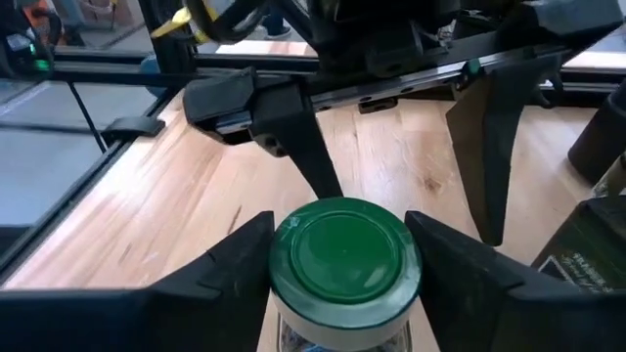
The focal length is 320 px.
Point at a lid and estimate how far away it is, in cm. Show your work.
Location: (346, 264)
Edge pixels: (270, 263), (420, 263)
Apparent size = 420 - 270 = 150 px
Real size ≈ 4.1 cm
Depth = focal length * real size / apparent size = 320 * 4.1 / 150 = 8.7 cm
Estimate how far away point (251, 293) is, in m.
0.076
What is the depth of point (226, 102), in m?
0.132
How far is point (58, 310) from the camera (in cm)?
3.4
